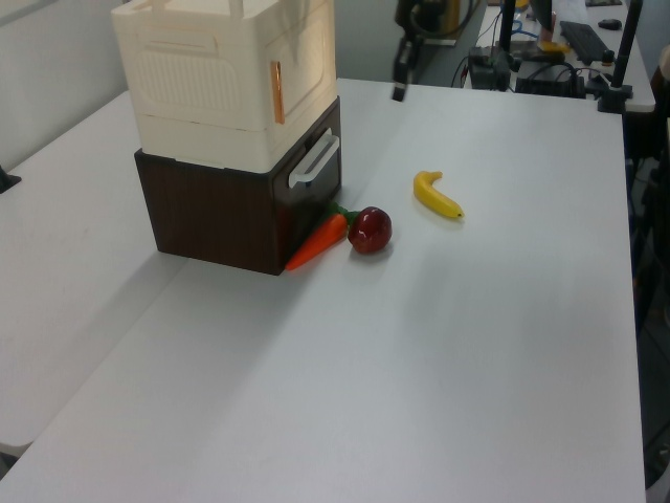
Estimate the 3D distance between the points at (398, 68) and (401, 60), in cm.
2.2
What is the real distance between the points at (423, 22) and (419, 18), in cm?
0.9
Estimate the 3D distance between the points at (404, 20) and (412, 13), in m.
0.02
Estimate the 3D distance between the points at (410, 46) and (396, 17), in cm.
5.1
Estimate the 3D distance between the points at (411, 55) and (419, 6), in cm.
7.2
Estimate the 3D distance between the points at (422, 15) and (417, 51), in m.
0.07
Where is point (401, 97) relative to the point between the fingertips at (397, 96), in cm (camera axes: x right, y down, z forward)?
0.6, 0.4, -0.9
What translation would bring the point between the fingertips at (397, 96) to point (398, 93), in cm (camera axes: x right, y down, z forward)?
0.0, -0.1, -1.7
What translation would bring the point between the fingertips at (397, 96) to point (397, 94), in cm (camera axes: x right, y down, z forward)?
-0.2, 0.1, -1.7
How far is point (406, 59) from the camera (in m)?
0.99
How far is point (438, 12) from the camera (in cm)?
96.9
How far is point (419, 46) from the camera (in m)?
1.01
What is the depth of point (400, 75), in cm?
103.8
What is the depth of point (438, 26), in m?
0.99
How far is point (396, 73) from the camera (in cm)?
103.3
